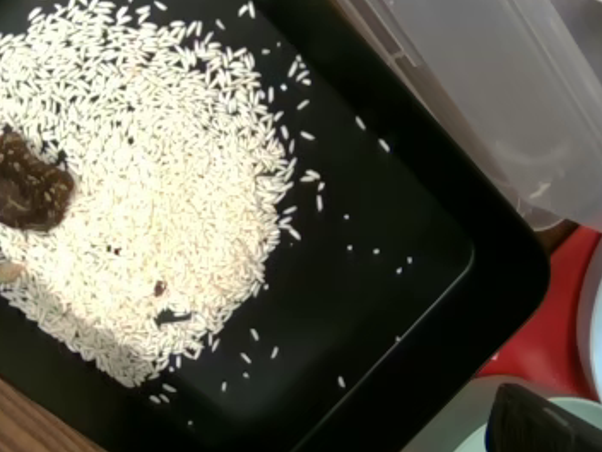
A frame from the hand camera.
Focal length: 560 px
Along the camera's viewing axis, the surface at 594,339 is 31.2 cm out.
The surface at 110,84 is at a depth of 22.0 cm.
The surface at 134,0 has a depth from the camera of 21.6 cm.
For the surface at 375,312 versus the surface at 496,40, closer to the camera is the surface at 496,40.
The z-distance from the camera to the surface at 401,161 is 26.9 cm.
